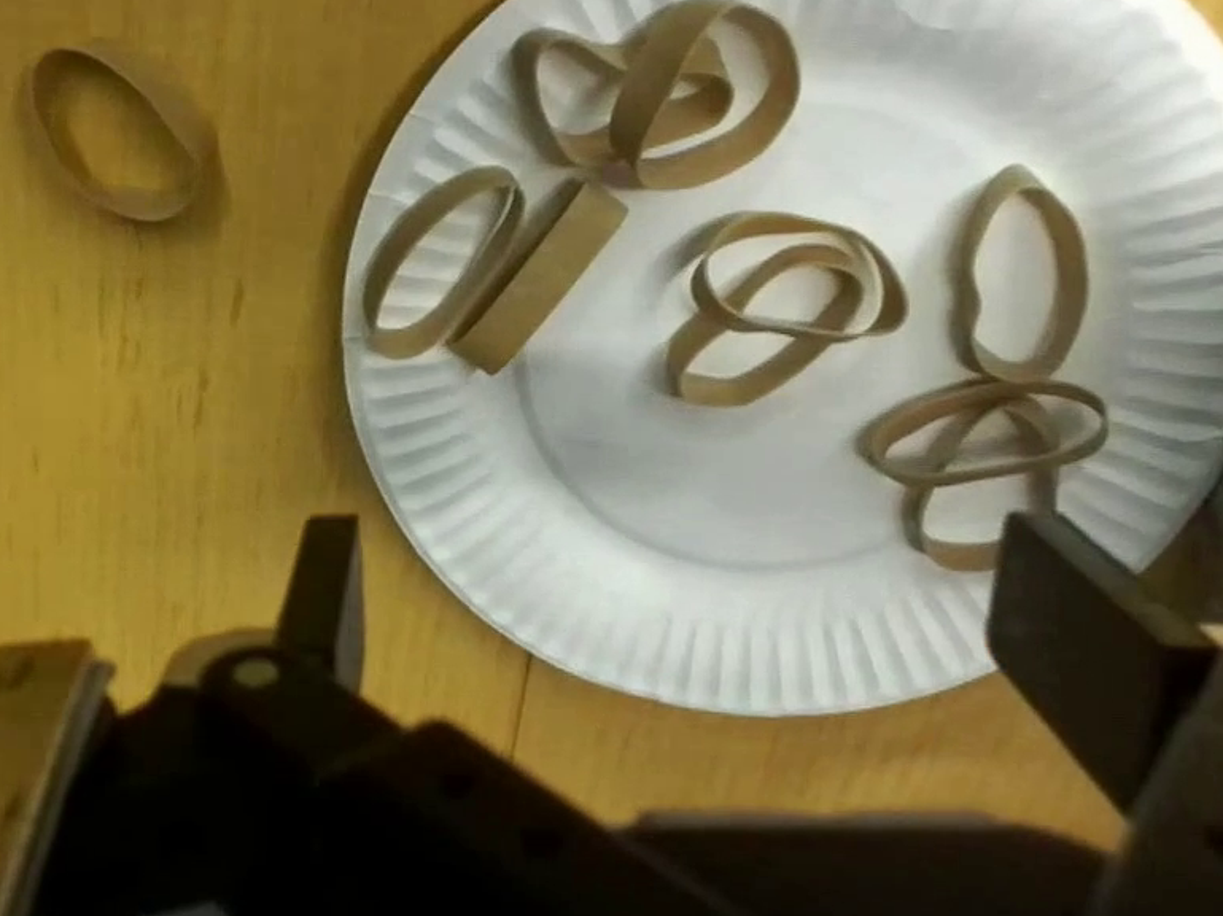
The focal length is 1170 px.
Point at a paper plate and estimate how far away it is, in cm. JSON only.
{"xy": [713, 495], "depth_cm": 33.1}
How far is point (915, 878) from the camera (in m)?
0.09
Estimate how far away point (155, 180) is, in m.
0.30
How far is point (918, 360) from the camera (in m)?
0.30
